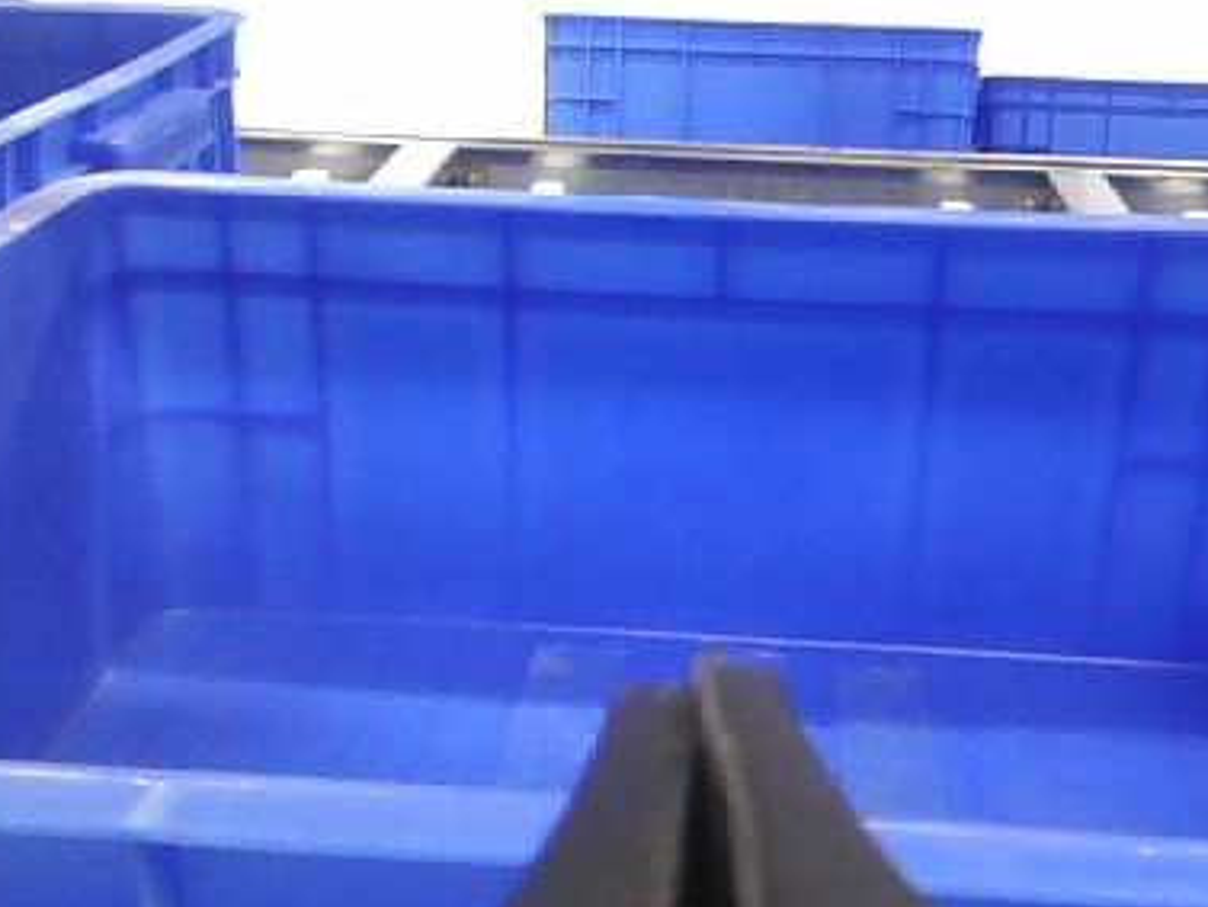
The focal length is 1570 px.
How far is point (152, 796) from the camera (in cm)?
22.2
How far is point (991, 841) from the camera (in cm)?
21.7
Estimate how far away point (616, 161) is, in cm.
118.6
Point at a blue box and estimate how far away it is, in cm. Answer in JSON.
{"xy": [1030, 113], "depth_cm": 185.7}
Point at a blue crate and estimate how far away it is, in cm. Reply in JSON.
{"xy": [629, 78], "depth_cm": 154.3}
